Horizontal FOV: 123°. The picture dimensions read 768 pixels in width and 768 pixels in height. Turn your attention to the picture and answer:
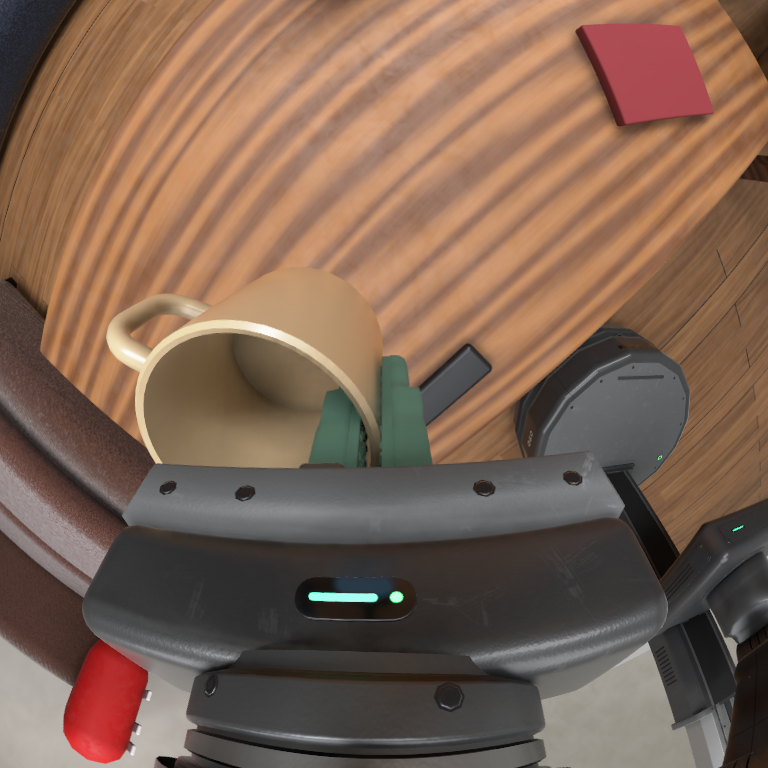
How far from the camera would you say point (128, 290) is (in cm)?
47.2

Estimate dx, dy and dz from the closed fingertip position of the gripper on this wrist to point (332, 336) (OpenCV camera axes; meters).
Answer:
(-0.013, -0.012, -0.048)

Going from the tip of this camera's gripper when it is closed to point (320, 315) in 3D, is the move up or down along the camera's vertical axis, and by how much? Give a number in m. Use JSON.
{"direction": "up", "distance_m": 0.020}

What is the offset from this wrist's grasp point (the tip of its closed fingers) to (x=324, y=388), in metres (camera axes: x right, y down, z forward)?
(-0.031, 0.007, 0.047)

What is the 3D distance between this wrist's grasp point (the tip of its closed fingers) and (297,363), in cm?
6.1

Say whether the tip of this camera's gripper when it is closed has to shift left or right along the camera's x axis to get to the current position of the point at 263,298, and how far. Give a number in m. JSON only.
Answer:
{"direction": "left", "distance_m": 0.038}

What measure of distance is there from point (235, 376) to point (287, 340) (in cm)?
11.6

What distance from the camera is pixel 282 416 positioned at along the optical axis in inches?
8.22

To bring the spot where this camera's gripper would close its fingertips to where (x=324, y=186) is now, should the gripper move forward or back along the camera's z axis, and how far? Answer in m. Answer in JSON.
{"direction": "forward", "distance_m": 0.247}

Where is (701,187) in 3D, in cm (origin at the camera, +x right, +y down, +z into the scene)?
(52.5, -32.5, 36.2)

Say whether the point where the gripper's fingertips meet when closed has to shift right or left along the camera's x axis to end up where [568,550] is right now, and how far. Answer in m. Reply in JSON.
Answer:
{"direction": "right", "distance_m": 0.036}

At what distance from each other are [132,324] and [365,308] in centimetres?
11.1

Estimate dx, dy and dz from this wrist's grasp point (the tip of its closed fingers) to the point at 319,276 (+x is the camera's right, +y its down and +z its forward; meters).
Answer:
(-0.027, -0.048, 0.001)

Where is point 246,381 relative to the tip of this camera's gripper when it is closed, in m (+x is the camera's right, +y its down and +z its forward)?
(-0.080, 0.002, 0.043)

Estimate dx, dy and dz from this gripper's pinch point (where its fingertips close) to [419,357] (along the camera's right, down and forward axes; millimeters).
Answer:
(56, -35, 362)

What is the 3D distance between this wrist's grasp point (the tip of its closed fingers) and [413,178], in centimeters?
35.5

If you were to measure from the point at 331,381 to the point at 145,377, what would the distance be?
4.54 inches

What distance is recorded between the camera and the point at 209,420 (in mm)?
164

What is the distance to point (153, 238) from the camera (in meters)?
0.43

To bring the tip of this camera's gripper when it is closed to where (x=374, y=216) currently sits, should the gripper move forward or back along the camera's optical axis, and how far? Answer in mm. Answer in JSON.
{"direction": "forward", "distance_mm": 266}
